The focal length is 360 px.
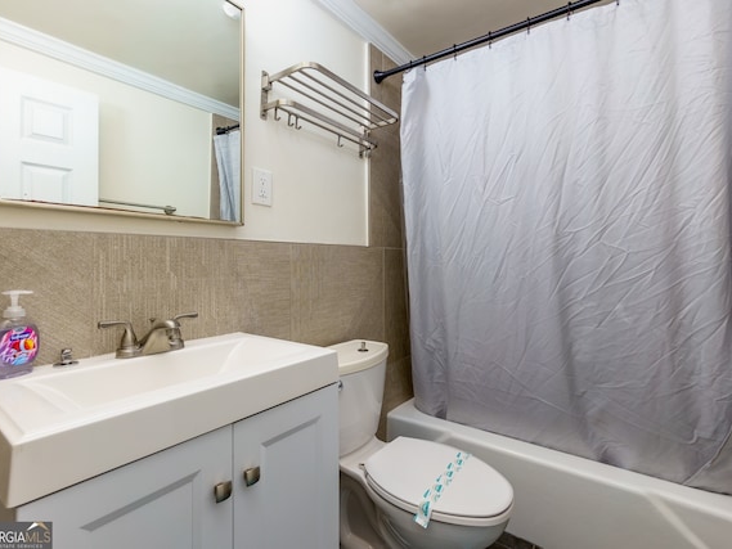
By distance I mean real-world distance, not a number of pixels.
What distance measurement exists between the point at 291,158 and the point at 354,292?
585 millimetres

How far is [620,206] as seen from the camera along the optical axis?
115cm

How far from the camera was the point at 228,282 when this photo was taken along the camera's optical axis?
1.09 metres

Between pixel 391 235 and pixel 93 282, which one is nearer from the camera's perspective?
pixel 93 282

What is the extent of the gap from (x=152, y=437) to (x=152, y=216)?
599mm

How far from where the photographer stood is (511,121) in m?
1.35

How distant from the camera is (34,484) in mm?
440

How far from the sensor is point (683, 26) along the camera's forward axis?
1.05 m

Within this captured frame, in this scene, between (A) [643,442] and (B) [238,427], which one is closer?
(B) [238,427]

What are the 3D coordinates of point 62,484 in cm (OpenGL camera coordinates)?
(-37, -26, -46)

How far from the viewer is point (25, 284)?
76 centimetres

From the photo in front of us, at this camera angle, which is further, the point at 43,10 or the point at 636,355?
the point at 636,355

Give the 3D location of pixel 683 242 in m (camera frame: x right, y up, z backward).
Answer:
(0.98, 0.10, -1.05)

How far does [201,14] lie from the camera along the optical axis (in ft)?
3.51

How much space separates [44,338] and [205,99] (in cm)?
74

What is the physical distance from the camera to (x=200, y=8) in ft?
3.50

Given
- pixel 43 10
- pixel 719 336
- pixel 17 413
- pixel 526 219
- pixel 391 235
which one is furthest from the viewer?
pixel 391 235

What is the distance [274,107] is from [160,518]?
111cm

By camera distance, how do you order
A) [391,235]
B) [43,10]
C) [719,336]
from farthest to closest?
1. [391,235]
2. [719,336]
3. [43,10]

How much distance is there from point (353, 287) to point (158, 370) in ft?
2.66

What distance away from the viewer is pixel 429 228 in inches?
61.6

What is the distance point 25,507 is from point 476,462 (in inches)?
42.0

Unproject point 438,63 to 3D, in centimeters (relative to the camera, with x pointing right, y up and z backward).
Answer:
(31, 91, -153)
